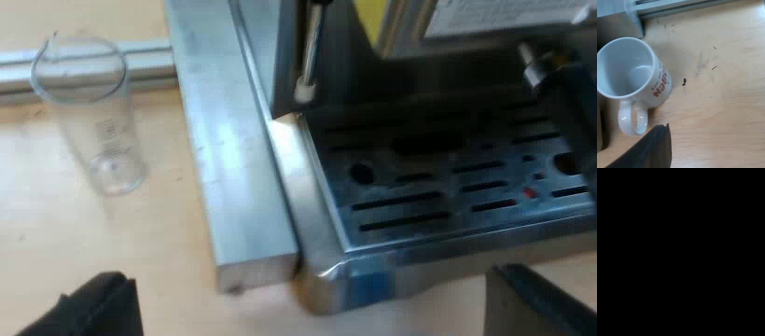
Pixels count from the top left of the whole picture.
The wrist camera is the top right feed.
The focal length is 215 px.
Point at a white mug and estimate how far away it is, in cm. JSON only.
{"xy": [630, 74], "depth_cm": 35.2}
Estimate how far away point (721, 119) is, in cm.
34.3
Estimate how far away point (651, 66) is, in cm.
36.0
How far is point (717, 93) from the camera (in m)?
0.35
